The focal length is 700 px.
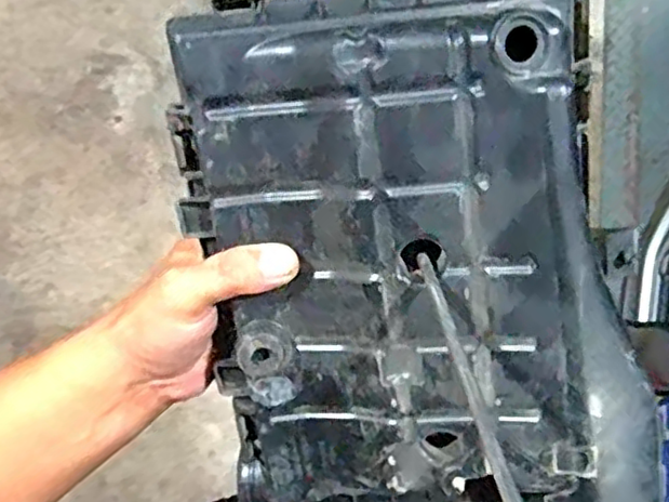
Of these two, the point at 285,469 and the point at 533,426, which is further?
the point at 285,469

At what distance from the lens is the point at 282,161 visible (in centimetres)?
33.8

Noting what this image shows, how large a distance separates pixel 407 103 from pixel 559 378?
148 millimetres

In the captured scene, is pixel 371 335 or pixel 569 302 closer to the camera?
pixel 569 302

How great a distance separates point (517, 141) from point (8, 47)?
186.2 centimetres

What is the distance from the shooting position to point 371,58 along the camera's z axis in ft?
1.002

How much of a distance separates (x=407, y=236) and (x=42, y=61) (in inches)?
68.94

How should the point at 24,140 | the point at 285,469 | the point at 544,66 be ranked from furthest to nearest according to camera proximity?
1. the point at 24,140
2. the point at 285,469
3. the point at 544,66

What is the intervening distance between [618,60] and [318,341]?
1.571 metres

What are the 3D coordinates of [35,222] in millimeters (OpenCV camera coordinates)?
(-680, -61, 1716)

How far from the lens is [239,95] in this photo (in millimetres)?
333

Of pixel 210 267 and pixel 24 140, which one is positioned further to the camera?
pixel 24 140

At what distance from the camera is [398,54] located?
0.302m

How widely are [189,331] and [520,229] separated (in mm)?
174

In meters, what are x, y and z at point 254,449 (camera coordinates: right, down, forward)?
(-0.044, 0.115, 0.403)

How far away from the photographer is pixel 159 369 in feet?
1.266

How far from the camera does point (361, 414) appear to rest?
14.46 inches

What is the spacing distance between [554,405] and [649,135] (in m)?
1.469

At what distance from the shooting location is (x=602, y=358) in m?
0.315

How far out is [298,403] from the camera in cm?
37.8

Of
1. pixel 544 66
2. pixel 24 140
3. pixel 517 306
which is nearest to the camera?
pixel 544 66

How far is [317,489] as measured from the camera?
0.391 meters

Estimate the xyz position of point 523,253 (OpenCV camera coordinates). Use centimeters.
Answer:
(8.8, 0.1, 31.3)
